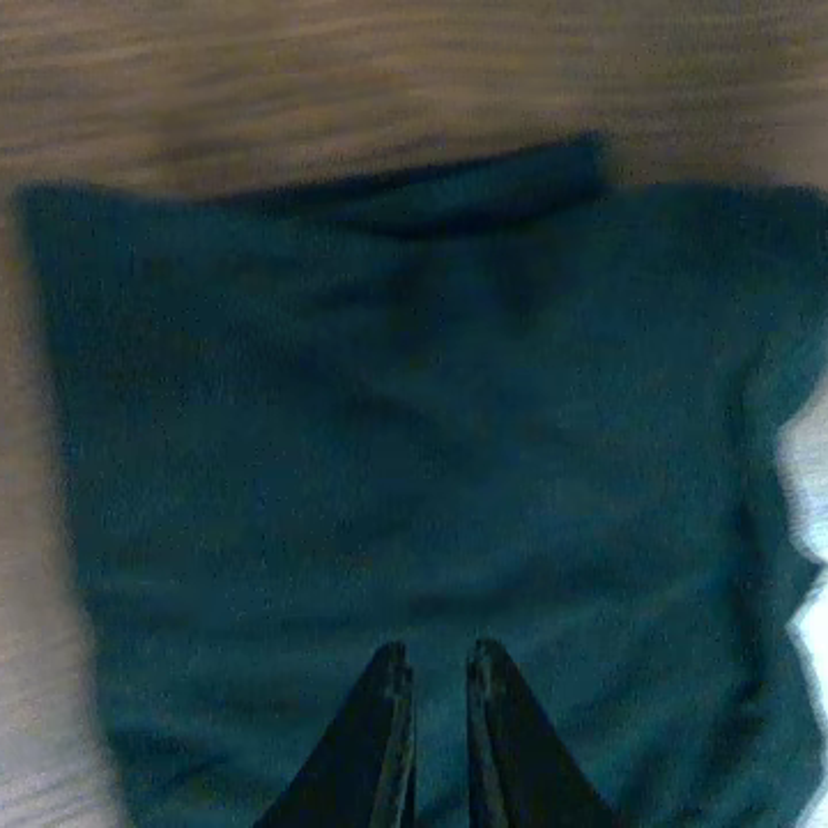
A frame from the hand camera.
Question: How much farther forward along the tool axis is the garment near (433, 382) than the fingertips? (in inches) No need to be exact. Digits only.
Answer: 5

